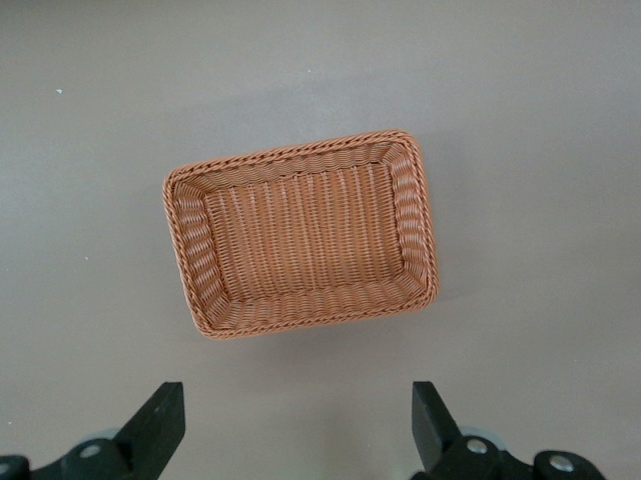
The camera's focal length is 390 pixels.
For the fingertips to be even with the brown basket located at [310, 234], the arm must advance 42 centimeters.
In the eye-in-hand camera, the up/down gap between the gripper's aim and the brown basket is 4 centimeters up.
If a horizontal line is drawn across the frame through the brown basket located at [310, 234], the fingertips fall below it.
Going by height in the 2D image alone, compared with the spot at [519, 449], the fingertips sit higher.
